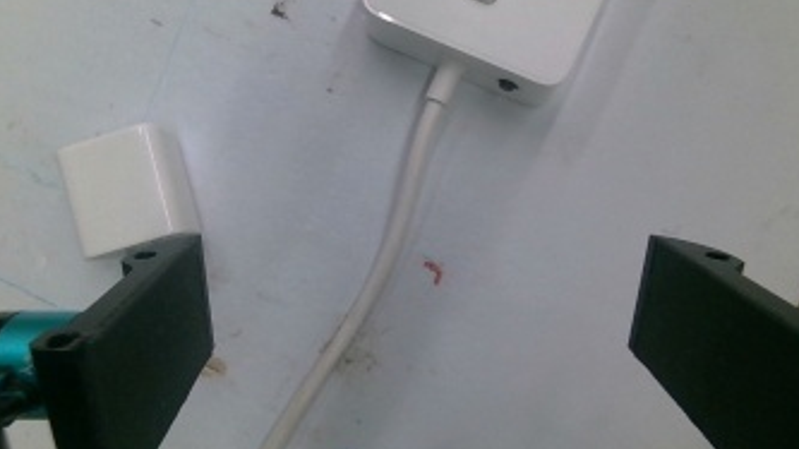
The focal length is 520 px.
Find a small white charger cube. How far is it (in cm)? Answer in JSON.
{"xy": [125, 188], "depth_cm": 21.7}
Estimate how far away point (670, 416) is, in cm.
22.1
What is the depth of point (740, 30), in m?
0.214
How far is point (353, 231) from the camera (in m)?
0.232
